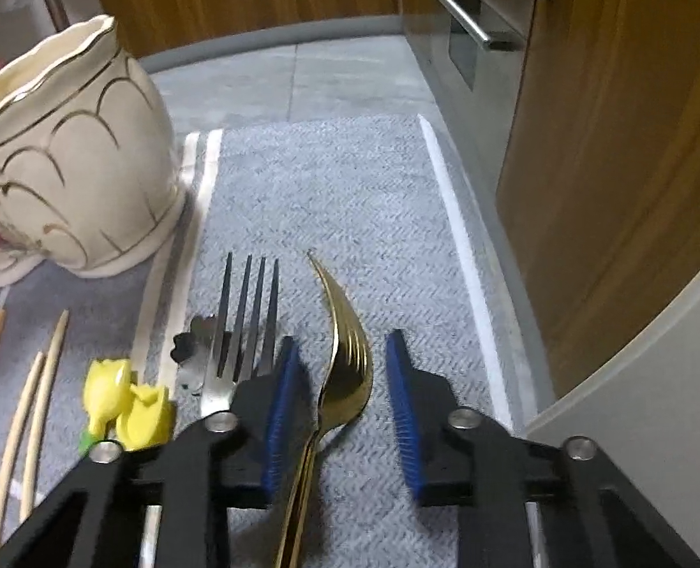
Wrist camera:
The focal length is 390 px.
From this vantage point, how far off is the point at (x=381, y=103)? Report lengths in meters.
About 1.092 meters.
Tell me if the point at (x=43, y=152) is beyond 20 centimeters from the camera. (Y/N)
N
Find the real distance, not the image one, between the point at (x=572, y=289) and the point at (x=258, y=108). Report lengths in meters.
About 1.059 meters, straight-line.
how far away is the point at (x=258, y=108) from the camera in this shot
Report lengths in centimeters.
I'd say 113.2 centimeters.
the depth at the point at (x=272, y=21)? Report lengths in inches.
50.2 inches.
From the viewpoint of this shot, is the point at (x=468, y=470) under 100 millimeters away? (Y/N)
Y
